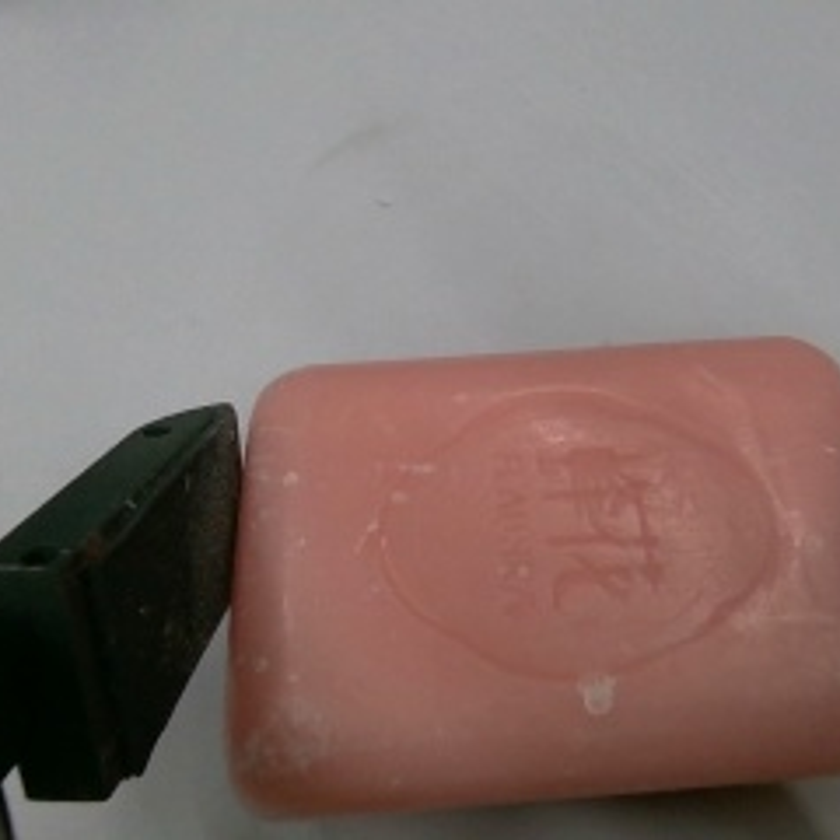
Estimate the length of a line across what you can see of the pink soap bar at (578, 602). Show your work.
Real span: about 4.3 cm
Opposite edges: (563, 354), (591, 791)
Span in pixels = sqrt((591 - 563)^2 + (791 - 354)^2) = 438 px
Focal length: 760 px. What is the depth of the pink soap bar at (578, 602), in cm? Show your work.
Distance = focal length * real span / span in pixels = 760 * 4.3 / 438 = 7.5 cm
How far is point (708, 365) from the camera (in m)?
0.083
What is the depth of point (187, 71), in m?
0.168
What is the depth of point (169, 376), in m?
0.129
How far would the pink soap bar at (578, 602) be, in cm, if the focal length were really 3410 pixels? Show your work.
Distance = focal length * real span / span in pixels = 3410 * 4.3 / 438 = 33.5 cm
